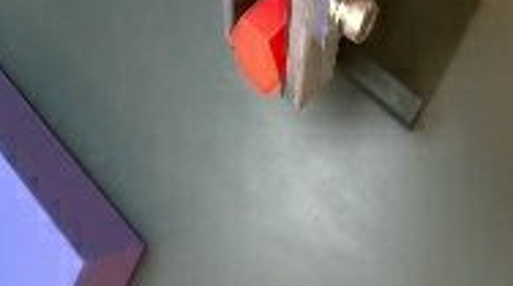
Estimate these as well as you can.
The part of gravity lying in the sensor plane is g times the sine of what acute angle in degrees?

19 degrees.

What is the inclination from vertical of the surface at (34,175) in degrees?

0 degrees.

